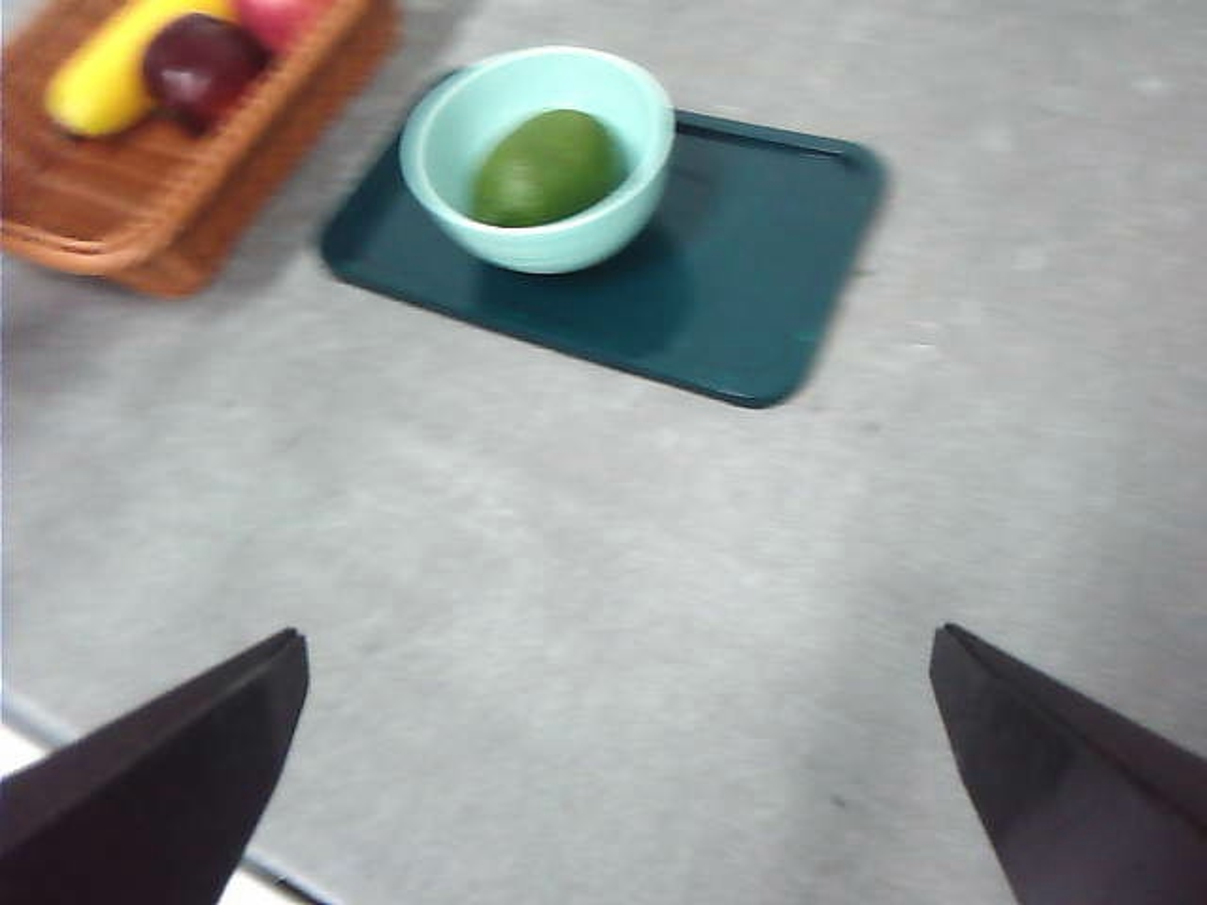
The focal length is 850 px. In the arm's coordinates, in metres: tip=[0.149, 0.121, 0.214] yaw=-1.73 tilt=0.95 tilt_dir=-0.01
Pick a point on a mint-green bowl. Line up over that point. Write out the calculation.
Mint-green bowl: at (538, 155)
Spot straight below the gripper: (732, 849)
Gap right in the picture: about -0.066 m
Gap up in the picture: about 0.283 m
Picture right, in the arm's axes = (cos(yaw), sin(yaw)) = (cos(-1.73), sin(-1.73)) = (-0.159, -0.987)
Picture up, in the arm's axes = (-sin(yaw), cos(yaw)) = (0.987, -0.159)
Move = gap right * picture right + gap up * picture up = -0.066 * (-0.159, -0.987) + 0.283 * (0.987, -0.159) = (0.290, 0.020) m
Goal = tip + move = (0.149, 0.121) + (0.290, 0.020) = (0.439, 0.141) m
Length of the move = sqrt(0.290^2 + 0.020^2) = 0.291 m
Lined up to begin with (within 0.02 m)? 0.291 >= 0.02, so no
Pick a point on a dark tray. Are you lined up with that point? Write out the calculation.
Dark tray: at (755, 247)
Spot straight below the gripper: (732, 849)
Gap right in the picture: about 0.028 m
Gap up in the picture: about 0.268 m
Picture right, in the arm's axes = (cos(yaw), sin(yaw)) = (cos(-1.73), sin(-1.73)) = (-0.159, -0.987)
Picture up, in the arm's axes = (-sin(yaw), cos(yaw)) = (0.987, -0.159)
Move = gap right * picture right + gap up * picture up = 0.028 * (-0.159, -0.987) + 0.268 * (0.987, -0.159) = (0.260, -0.070) m
Goal = tip + move = (0.149, 0.121) + (0.260, -0.070) = (0.409, 0.051) m
Length of the move = sqrt(0.260^2 + (-0.070)^2) = 0.269 m
Lined up (within 0.02 m)? 0.269 >= 0.02, so no
